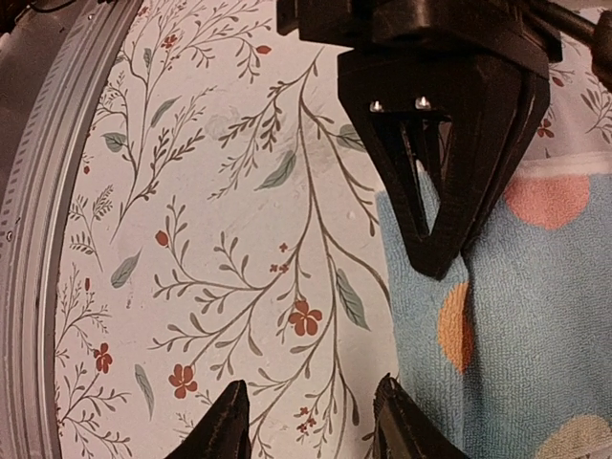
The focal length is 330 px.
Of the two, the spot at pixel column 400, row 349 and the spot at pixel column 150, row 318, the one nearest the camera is the spot at pixel column 400, row 349.
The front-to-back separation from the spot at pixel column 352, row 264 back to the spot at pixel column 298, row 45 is 4.1 cm.
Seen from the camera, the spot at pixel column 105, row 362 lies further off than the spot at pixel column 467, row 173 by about 7.5 cm.
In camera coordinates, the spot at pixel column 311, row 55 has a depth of 17.7 cm.
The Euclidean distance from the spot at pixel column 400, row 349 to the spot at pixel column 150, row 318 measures 12.8 cm.
